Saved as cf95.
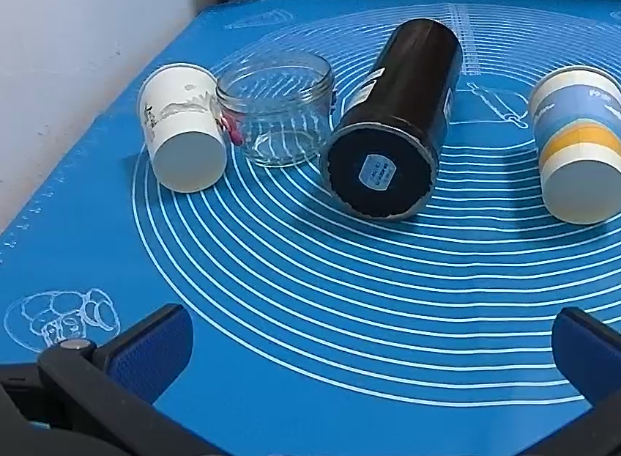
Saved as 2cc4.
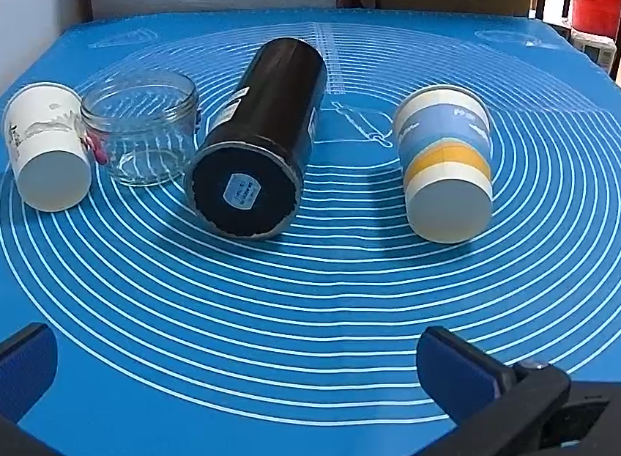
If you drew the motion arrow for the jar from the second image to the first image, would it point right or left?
right

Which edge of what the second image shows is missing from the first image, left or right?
right

